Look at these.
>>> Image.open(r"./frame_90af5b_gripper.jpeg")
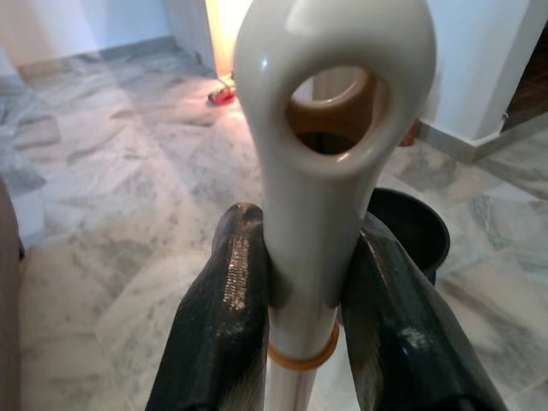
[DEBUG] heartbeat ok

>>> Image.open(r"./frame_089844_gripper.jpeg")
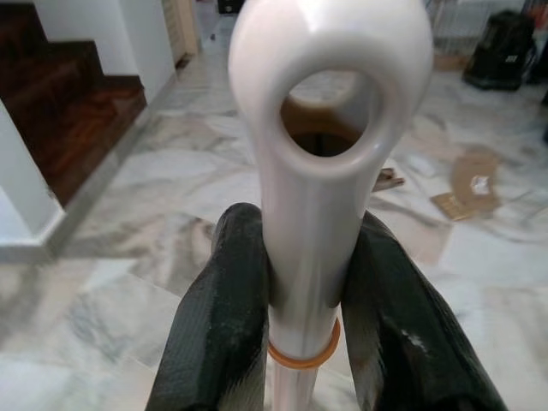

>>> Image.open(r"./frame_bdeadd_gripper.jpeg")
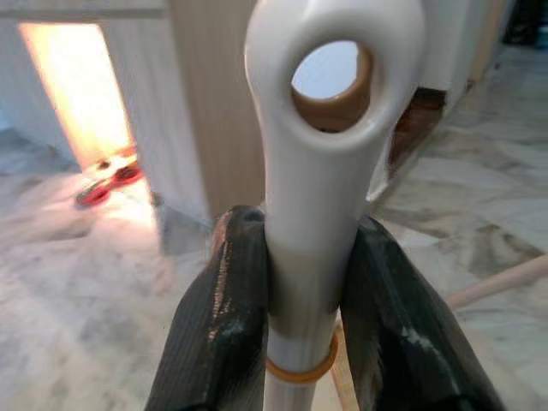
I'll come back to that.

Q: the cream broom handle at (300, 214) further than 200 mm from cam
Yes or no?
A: No.
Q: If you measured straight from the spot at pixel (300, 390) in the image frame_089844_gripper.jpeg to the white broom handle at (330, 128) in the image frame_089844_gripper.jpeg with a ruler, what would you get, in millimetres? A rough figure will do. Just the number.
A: 107
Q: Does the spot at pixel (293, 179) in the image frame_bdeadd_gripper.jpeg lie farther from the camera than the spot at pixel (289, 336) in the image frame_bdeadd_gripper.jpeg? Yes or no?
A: No.
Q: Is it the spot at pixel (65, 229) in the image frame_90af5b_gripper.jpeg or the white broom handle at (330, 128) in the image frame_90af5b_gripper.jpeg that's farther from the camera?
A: spot at pixel (65, 229) in the image frame_90af5b_gripper.jpeg
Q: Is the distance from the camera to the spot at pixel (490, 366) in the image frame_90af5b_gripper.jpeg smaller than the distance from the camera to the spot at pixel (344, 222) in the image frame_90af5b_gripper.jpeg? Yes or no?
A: No.
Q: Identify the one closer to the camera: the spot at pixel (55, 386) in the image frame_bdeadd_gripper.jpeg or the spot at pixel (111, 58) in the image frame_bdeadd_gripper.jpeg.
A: spot at pixel (55, 386) in the image frame_bdeadd_gripper.jpeg
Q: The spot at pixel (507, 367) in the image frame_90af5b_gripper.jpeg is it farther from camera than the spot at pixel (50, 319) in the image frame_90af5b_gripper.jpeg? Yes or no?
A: No.
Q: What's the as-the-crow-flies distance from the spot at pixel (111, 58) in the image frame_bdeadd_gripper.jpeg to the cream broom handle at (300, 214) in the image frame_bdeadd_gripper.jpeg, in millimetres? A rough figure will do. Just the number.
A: 1298
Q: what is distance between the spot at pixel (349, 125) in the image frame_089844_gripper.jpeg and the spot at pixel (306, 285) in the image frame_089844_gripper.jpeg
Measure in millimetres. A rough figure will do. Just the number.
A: 36
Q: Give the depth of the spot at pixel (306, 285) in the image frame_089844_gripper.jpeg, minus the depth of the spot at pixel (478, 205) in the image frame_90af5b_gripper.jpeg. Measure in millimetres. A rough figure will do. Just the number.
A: -1088
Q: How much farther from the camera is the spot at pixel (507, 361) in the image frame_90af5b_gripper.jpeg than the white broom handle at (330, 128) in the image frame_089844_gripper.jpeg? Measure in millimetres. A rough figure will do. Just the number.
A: 738
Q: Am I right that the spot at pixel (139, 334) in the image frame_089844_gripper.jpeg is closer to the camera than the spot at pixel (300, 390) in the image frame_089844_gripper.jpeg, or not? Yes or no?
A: No.
